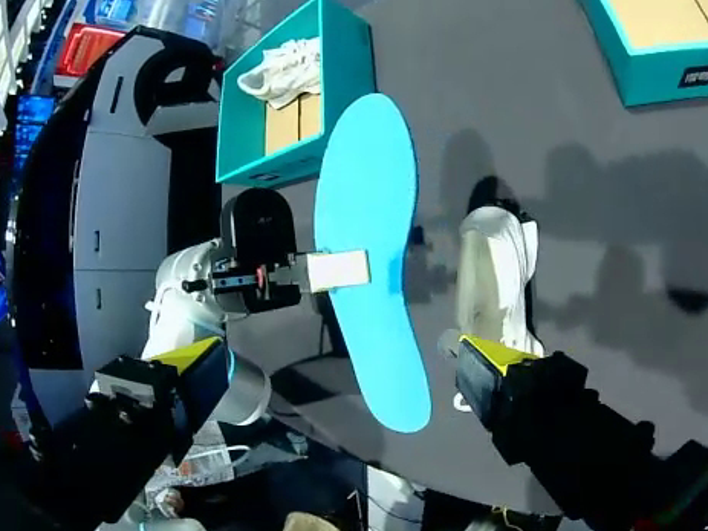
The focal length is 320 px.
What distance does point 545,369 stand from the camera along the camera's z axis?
7.3 cm

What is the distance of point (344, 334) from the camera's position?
0.237 m

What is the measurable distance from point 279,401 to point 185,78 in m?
2.769

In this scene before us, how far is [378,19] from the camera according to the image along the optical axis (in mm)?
513

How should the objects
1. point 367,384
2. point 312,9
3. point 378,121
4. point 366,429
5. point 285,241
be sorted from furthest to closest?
1. point 366,429
2. point 312,9
3. point 285,241
4. point 367,384
5. point 378,121

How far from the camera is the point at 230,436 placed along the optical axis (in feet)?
3.937

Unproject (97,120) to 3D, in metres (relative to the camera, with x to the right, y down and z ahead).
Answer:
(-1.960, -1.040, 1.701)

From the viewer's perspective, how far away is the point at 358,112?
22.4cm

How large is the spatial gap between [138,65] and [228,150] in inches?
92.11

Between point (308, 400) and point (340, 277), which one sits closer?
point (340, 277)

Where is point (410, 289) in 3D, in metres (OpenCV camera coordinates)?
(0.091, 0.040, 0.519)

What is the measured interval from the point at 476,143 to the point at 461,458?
1.659 feet

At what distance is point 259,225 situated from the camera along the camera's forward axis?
0.927ft

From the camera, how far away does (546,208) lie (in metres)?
0.367

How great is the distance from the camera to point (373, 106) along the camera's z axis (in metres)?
0.215

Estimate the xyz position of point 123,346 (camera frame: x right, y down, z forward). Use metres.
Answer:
(-1.745, 0.681, 1.976)

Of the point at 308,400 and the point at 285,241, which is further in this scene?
the point at 308,400

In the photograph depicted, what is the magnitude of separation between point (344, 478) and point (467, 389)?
2100 millimetres

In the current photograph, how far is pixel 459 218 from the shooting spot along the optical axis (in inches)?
17.89

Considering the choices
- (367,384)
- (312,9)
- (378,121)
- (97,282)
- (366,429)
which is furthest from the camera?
(97,282)

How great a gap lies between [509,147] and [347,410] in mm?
566

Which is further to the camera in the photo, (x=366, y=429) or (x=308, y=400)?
(x=308, y=400)

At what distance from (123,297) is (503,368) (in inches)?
102.75
